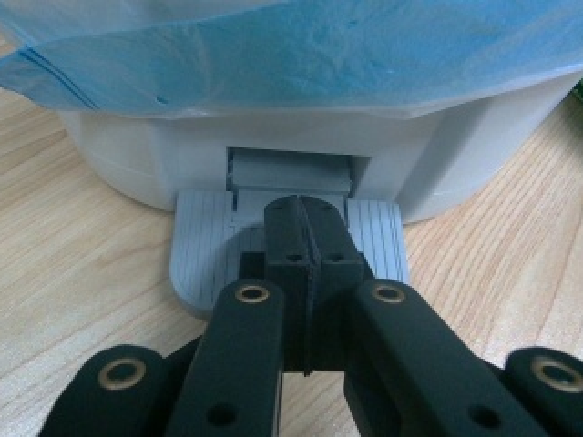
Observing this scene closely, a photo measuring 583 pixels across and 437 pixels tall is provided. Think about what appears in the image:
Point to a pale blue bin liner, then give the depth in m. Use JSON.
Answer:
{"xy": [312, 55], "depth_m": 0.069}

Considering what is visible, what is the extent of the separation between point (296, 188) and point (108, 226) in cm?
6.2

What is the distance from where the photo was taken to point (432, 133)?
4.13 inches

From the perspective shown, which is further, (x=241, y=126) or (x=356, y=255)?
(x=241, y=126)

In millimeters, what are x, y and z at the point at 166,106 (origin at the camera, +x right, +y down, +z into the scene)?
(-27, -24, 83)

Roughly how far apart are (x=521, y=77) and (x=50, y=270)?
0.129 meters

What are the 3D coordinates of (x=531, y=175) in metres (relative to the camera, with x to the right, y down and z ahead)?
(0.095, -0.017, 0.165)

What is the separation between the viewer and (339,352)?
0.261 feet

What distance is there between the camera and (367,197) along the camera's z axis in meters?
0.129

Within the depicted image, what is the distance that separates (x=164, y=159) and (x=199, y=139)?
0.011 meters

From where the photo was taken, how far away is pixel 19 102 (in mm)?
152

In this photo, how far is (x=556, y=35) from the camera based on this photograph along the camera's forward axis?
0.072 m

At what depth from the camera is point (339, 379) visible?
108 millimetres

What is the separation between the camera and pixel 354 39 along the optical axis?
6.6 cm

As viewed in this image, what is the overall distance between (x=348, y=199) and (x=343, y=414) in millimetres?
61

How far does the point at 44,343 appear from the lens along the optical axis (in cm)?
10.1

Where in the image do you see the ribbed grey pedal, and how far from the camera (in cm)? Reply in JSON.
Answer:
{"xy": [204, 255], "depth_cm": 10.9}

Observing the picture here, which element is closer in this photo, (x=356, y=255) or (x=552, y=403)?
(x=552, y=403)

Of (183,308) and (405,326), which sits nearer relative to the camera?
(405,326)
